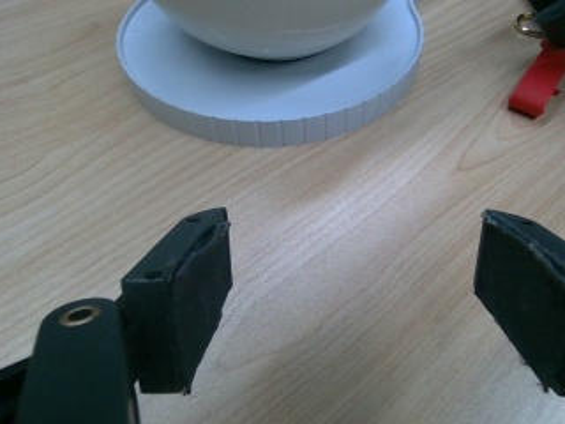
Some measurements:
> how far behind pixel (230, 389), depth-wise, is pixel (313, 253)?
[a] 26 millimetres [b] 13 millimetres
a
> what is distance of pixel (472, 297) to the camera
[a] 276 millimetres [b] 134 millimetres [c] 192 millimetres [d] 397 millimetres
b
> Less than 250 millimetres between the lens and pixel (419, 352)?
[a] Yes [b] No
a
